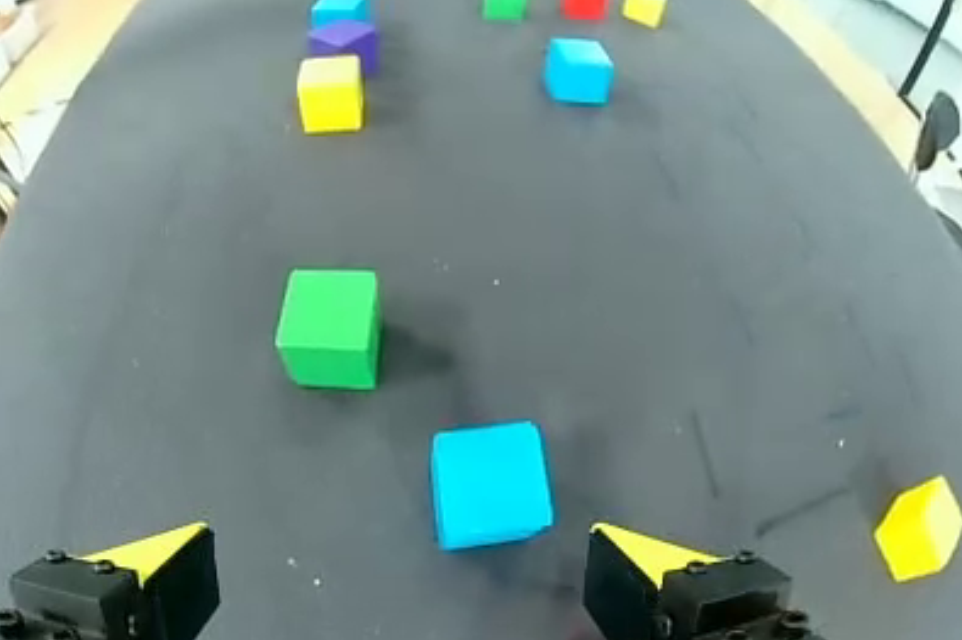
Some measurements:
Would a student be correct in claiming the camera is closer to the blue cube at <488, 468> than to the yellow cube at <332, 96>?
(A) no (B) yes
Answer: (B) yes
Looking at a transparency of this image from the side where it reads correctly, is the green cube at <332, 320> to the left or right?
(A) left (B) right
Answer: (A) left
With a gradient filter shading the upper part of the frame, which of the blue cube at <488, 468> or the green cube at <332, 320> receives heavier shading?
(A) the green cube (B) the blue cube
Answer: (A) the green cube
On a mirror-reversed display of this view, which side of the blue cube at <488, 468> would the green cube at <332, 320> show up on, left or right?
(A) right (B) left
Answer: (A) right
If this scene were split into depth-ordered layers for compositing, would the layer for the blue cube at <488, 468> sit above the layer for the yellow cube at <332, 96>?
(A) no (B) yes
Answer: (B) yes
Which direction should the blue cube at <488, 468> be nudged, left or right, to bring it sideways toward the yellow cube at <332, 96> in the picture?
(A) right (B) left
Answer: (B) left
